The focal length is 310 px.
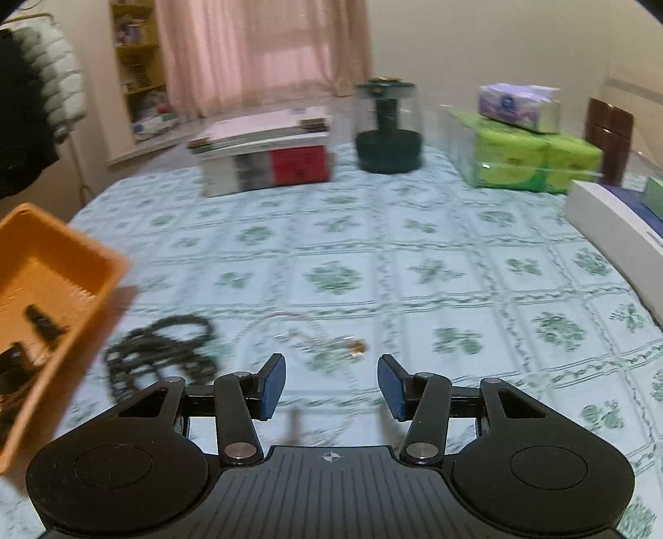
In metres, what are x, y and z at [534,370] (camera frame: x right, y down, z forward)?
(0.145, 0.060, 0.180)

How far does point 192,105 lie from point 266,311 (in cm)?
213.6

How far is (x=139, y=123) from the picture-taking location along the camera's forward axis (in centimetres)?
147.1

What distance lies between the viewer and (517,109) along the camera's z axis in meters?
0.388

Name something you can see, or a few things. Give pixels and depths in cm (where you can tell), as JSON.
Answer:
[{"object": "white box", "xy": [612, 224]}, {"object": "necklace", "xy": [331, 349]}, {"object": "dark green stand", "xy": [387, 132], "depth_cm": 47.0}, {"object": "dark beads", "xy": [161, 353], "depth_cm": 23.1}]

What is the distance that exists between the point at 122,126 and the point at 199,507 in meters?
2.029

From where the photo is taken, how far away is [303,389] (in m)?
0.202

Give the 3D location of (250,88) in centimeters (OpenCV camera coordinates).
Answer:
(-52.6, -130.8, 169.7)

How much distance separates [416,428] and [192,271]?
315 millimetres

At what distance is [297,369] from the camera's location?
0.709ft

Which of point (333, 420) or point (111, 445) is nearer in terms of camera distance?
point (111, 445)

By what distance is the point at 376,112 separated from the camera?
17.95 inches

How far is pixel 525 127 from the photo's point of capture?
0.391 meters

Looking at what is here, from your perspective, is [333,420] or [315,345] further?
[315,345]

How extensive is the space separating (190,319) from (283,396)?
125mm

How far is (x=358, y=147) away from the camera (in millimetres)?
503

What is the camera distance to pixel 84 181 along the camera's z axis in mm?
1176

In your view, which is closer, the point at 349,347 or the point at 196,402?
the point at 196,402
